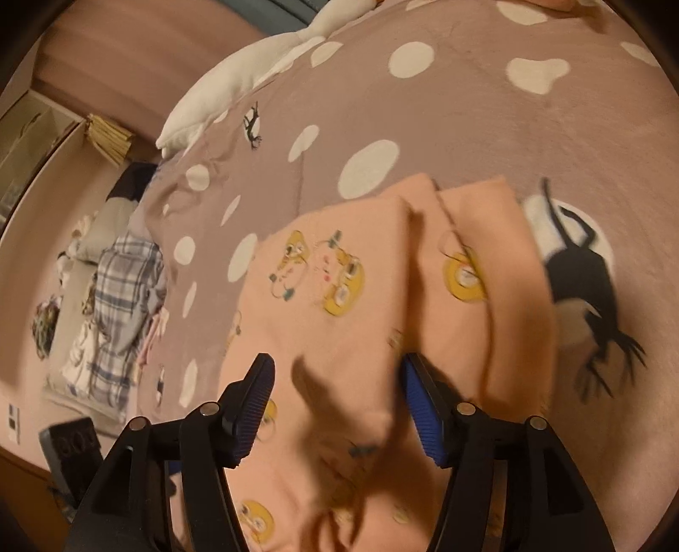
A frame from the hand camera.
Between point (284, 176) and point (186, 232), what's closest to the camera? Format: JSON
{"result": "point (284, 176)"}

How far off is point (439, 489) from whoever took this picture (cm)? Roughly is fine. Format: JSON
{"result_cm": 7}

What distance is point (318, 126) from the camera at (cm)? Roughly is fine. Format: JSON
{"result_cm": 31}

does point (461, 139) sit further than 30 cm away from the lens
Format: JSON
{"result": false}

i need the depth for point (453, 261)
(Unit: cm) Roughly is fine. Format: JSON
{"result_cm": 10}

How far from the camera would you say point (432, 110) is (cm)? Roughly is fine. Format: JSON
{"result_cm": 18}

